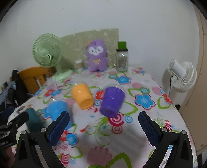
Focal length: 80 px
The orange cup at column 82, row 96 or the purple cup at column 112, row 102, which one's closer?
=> the purple cup
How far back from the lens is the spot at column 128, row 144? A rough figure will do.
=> 152 millimetres
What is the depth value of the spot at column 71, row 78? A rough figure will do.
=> 497 millimetres
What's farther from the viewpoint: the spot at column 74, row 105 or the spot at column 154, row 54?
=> the spot at column 154, row 54
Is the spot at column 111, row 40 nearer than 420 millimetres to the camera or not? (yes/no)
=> no
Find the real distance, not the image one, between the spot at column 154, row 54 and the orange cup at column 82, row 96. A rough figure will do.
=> 649 millimetres
